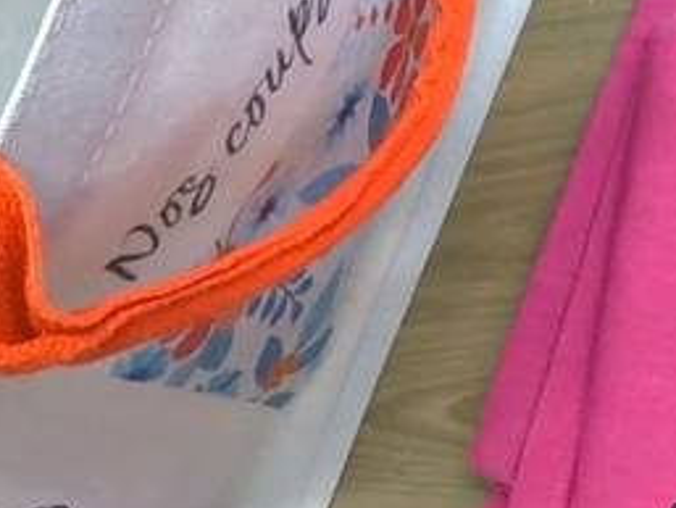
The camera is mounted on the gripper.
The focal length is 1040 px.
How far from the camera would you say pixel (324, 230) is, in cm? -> 26 cm.
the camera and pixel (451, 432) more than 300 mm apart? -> Yes.
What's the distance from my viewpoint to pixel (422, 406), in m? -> 0.40 m.
